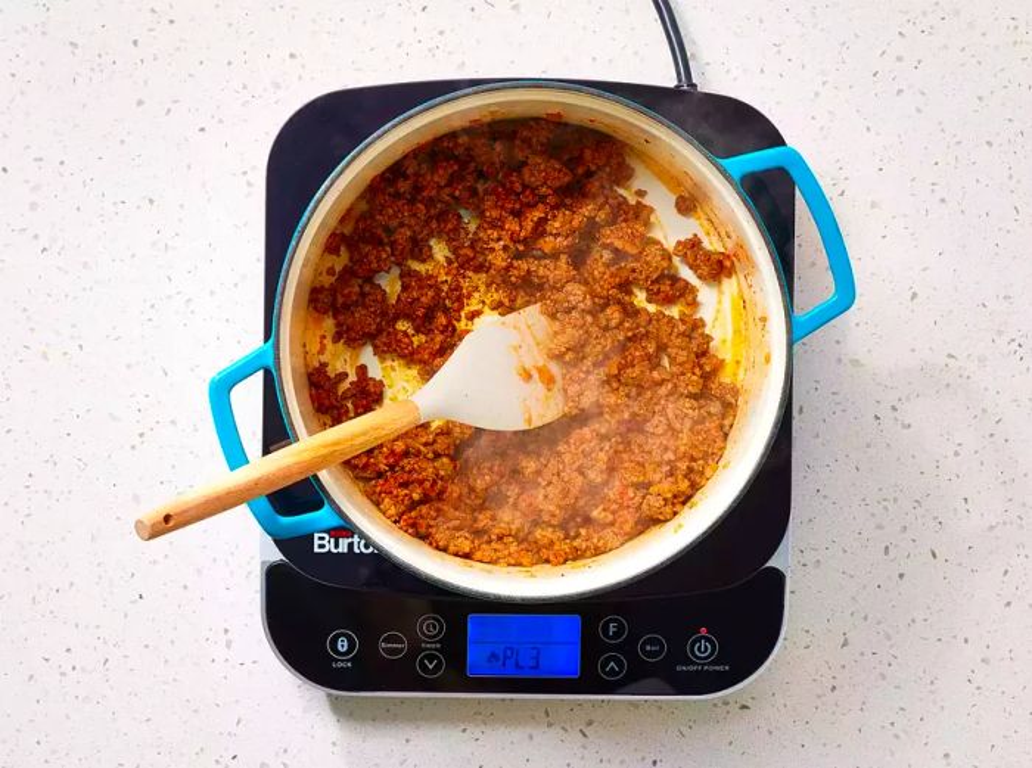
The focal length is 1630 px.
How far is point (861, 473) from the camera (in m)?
1.007
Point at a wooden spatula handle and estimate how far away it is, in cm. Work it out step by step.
Location: (280, 468)
Edges: (136, 529), (416, 409)
Span in pixels = √((416 - 136)² + (529 - 409)²) = 305 px
Physical span ≈ 15.5 cm
Distance = focal length × physical span / span in pixels = 1630 × 15.5 / 305 = 82.8 cm
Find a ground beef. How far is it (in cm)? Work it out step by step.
Location: (600, 341)
Edges: (454, 133), (605, 549)
Span in pixels = √((605 - 454)² + (549 - 133)²) = 443 px
Physical span ≈ 26.0 cm
Distance = focal length × physical span / span in pixels = 1630 × 26.0 / 443 = 95.7 cm
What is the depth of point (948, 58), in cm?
101.0
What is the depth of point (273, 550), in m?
0.958
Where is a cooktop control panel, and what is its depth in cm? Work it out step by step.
Location: (525, 641)
Edges: (269, 633), (773, 641)
Span in pixels = √((773 - 269)² + (641 - 633)²) = 504 px
Physical span ≈ 30.0 cm
Distance = focal length × physical span / span in pixels = 1630 × 30.0 / 504 = 97.0 cm
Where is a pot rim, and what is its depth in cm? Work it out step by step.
Location: (675, 133)
Edges: (357, 146), (715, 526)
Span in pixels = √((715 - 357)² + (526 - 146)²) = 522 px
Physical span ≈ 27.9 cm
Distance = focal length × physical span / span in pixels = 1630 × 27.9 / 522 = 87.1 cm
